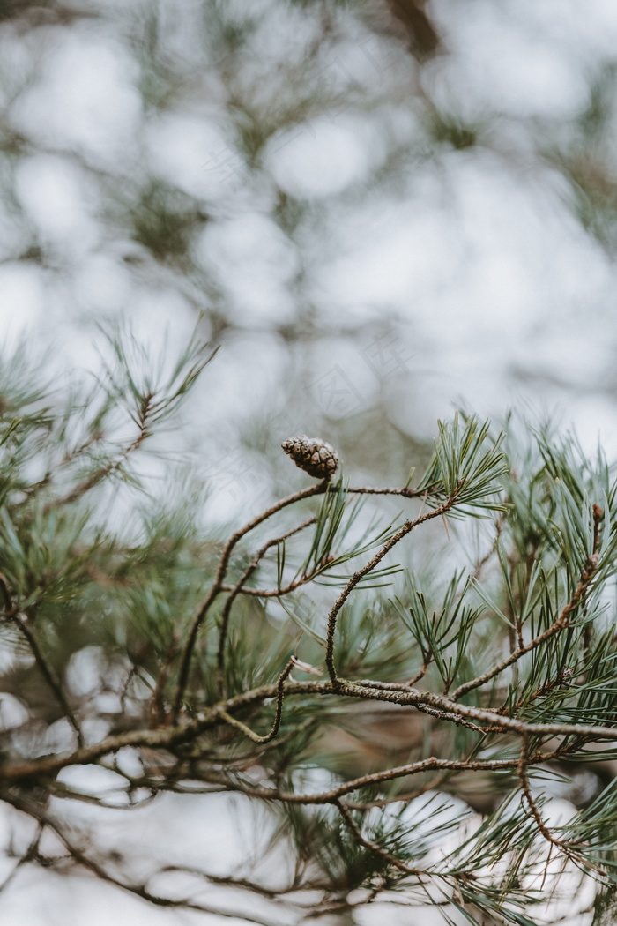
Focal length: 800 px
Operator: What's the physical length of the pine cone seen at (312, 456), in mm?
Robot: ~38 mm
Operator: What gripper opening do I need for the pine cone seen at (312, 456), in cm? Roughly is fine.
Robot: ~2 cm
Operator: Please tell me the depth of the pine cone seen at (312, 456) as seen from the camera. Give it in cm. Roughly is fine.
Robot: ~51 cm
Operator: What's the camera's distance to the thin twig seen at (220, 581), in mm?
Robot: ~546 mm
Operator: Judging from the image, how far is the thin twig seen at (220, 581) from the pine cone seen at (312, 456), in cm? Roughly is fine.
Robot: ~11 cm
